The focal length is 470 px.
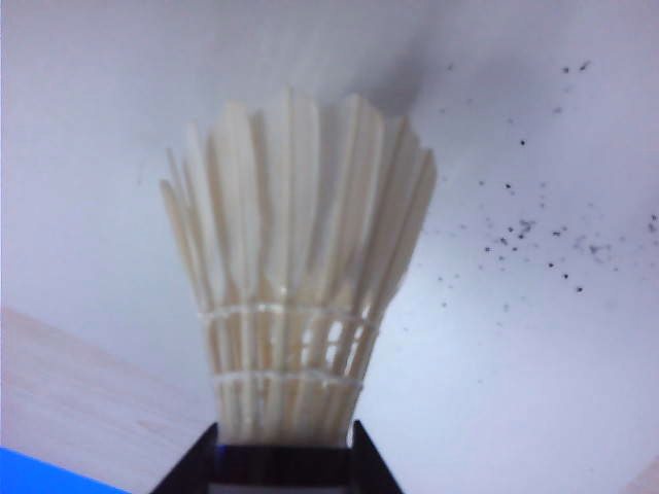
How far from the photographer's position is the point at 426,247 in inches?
5.82

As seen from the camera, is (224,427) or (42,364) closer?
(224,427)

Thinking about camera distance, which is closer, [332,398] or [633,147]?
[332,398]

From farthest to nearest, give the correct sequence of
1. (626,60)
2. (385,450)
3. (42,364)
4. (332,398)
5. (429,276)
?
(42,364)
(385,450)
(429,276)
(626,60)
(332,398)

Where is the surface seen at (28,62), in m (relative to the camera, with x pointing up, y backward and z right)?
(0.051, -0.131, -0.086)

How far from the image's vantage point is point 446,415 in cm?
17.4

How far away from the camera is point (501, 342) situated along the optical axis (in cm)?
16.1

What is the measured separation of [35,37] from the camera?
128mm

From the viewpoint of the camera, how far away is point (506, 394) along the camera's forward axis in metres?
0.170

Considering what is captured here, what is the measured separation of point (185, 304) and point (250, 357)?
0.284ft

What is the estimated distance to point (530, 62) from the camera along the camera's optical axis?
0.126 m

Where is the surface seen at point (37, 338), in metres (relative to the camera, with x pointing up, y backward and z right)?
(-0.047, -0.239, -0.151)

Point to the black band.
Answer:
(285, 466)

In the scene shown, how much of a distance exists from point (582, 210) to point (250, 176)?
0.105 m

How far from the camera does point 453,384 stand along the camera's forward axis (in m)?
0.169

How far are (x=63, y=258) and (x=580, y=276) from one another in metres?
0.168

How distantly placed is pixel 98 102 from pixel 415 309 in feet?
0.379

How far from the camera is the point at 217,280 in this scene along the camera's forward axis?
85 mm

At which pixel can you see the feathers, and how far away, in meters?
(293,279), 0.083 meters
